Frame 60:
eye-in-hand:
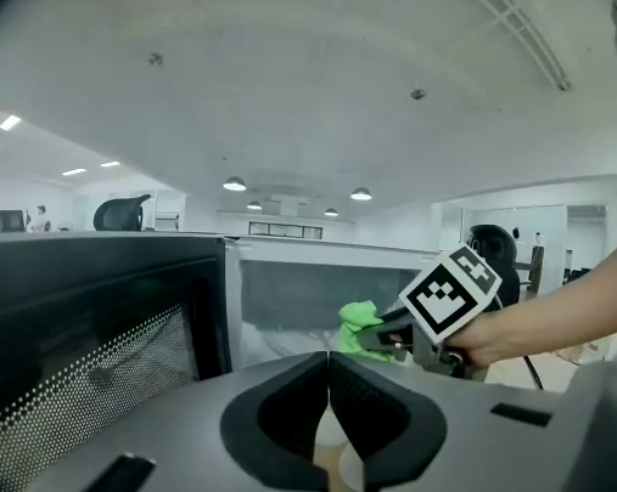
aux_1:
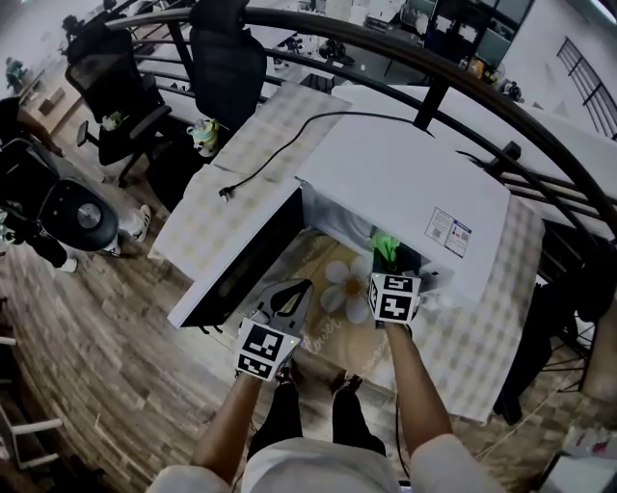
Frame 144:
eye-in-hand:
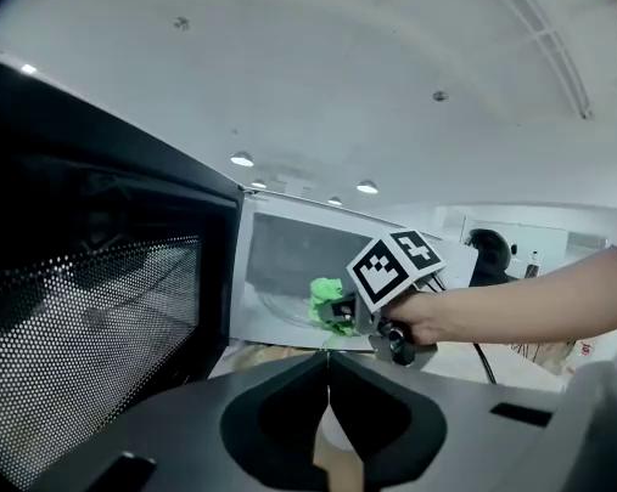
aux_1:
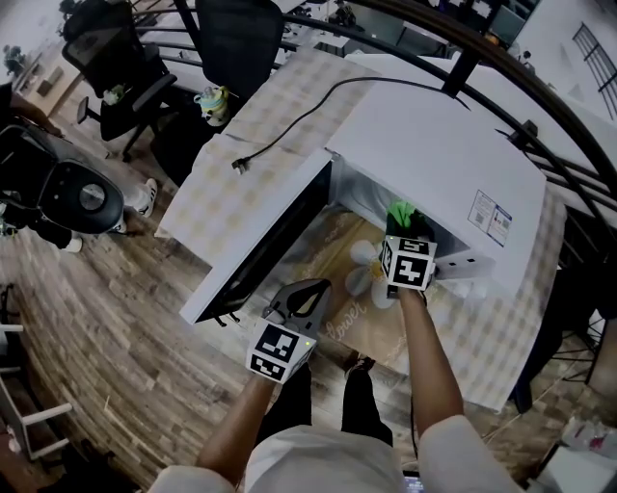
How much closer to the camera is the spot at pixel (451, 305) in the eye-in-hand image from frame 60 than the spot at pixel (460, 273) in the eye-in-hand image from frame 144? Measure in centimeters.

15.3

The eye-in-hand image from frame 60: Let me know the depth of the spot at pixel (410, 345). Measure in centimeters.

17.9

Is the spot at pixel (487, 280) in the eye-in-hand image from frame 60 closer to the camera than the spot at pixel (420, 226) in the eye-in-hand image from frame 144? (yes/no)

Yes

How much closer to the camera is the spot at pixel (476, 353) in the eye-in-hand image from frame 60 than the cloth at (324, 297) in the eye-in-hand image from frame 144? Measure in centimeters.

17.2

